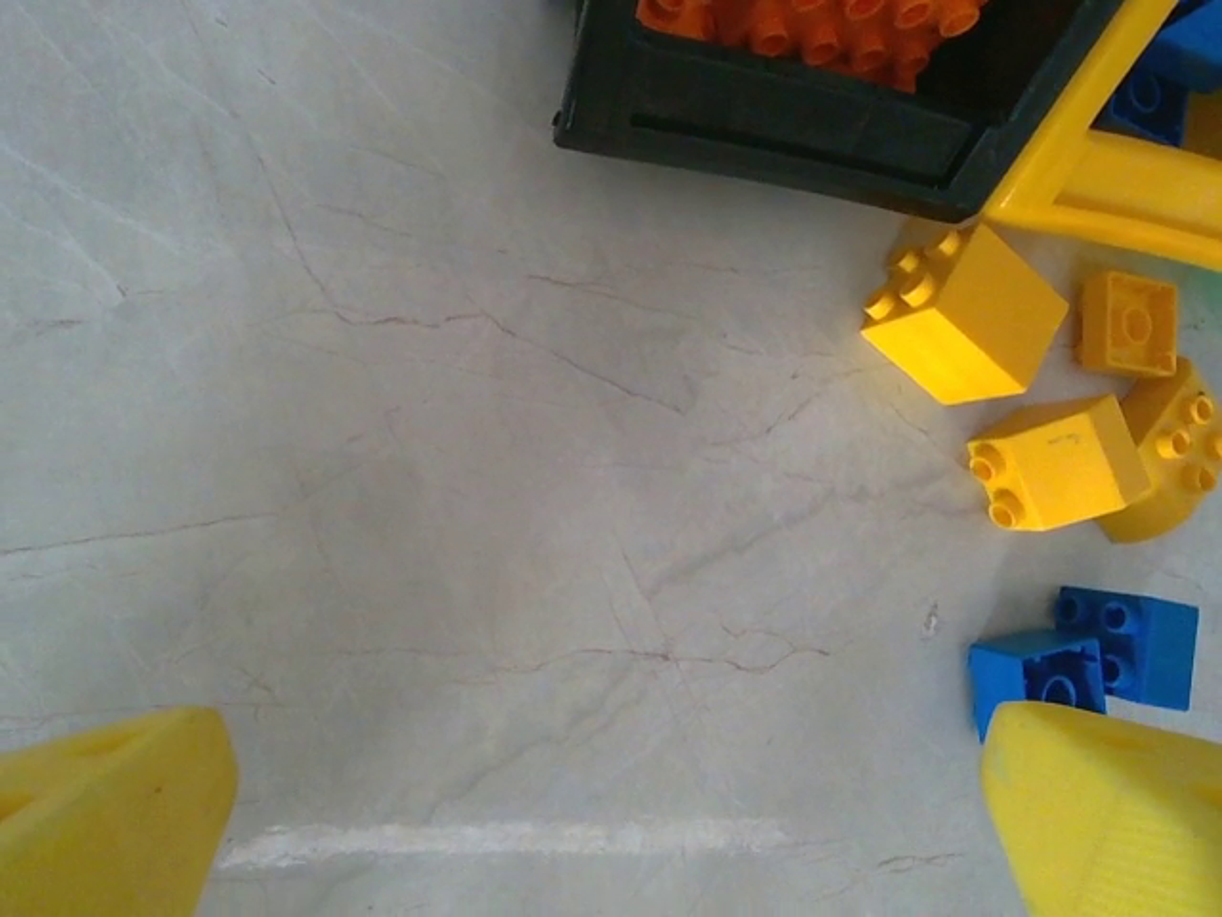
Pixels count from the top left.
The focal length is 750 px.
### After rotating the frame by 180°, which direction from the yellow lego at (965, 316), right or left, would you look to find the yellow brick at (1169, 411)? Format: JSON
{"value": "left"}

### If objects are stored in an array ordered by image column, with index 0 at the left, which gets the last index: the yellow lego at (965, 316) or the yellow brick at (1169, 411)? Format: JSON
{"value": "the yellow brick"}

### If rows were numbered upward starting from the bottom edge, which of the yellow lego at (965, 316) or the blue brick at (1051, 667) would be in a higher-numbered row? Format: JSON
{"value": "the yellow lego"}

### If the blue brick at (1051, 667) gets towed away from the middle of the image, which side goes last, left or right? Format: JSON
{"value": "left"}

